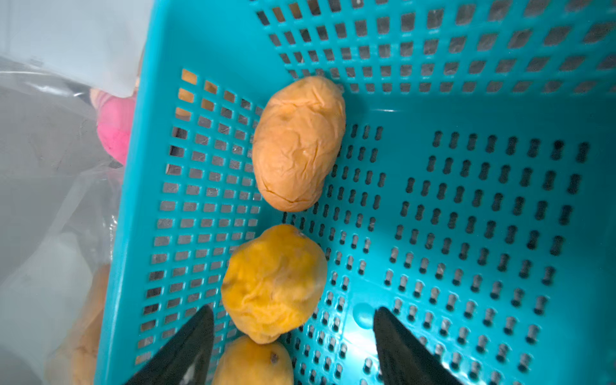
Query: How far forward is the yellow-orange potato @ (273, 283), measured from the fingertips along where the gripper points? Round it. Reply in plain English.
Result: Approx. 0.03 meters.
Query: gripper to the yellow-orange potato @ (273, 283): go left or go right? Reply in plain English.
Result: I'd say left.
